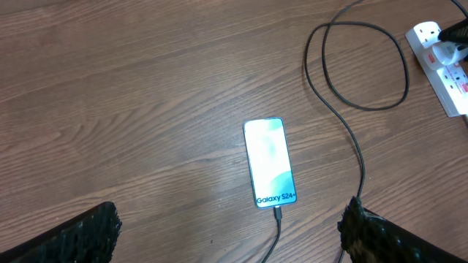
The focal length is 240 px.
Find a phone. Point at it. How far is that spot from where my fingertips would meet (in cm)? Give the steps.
Where the fingertips would meet: pixel (232, 215), depth ≈ 9.5 cm
Phone: pixel (273, 185), depth ≈ 42.7 cm
Ahead = object depth − fingertip depth = 42.7 − 9.5 = 33.2 cm
Right of the fingertips ≈ 7.1 cm
Down from the fingertips ≈ 6.3 cm
Straight-line distance = √(ahead² + right² + down²) = √(33.2² + 7.1² + 6.3²) = 34.5 cm
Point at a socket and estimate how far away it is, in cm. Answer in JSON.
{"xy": [447, 79], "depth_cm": 47.8}
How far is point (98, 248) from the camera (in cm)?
8.4
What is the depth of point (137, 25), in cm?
47.1
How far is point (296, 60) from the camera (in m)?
0.486
